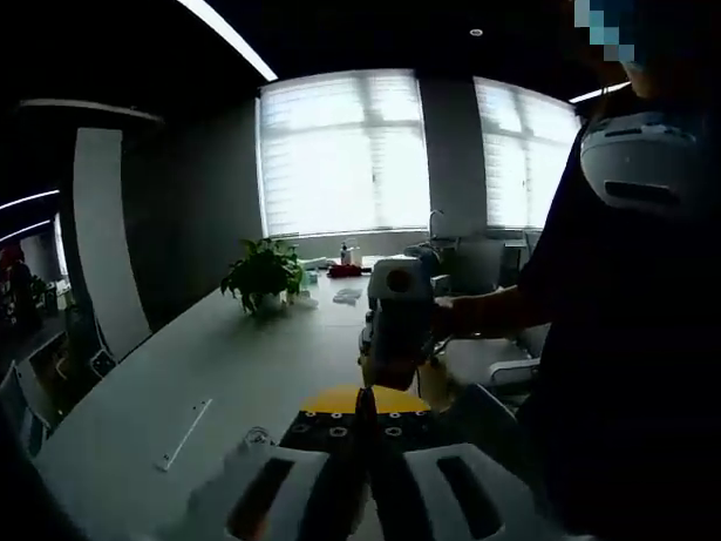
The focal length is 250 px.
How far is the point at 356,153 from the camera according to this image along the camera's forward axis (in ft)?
7.534

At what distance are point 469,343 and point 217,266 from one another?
2690 mm

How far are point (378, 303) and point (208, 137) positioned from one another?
3045 mm

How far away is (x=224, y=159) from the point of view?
2.253 m

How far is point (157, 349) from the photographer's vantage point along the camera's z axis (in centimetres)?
77.2

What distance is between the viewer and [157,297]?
2.677m

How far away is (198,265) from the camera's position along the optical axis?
256.9 cm

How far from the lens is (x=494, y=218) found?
94.75 inches

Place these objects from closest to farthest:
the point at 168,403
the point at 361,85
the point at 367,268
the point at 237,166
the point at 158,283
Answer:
1. the point at 168,403
2. the point at 367,268
3. the point at 361,85
4. the point at 237,166
5. the point at 158,283

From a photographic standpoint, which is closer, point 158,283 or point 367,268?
point 367,268

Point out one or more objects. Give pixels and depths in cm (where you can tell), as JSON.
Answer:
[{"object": "potted plant", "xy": [260, 277], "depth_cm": 101.8}, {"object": "white table", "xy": [156, 405]}, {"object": "flat white strip", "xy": [185, 433], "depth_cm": 41.0}]

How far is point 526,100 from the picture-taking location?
76.62 inches

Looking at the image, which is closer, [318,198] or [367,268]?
[367,268]

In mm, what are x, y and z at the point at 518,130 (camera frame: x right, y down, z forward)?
(1835, -1628, 2094)

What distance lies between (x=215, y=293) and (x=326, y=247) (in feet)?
4.394

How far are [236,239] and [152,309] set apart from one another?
198.6 centimetres

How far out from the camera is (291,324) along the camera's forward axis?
39.46 inches

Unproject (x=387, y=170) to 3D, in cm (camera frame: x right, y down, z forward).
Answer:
(27.0, -100.1, 233.6)
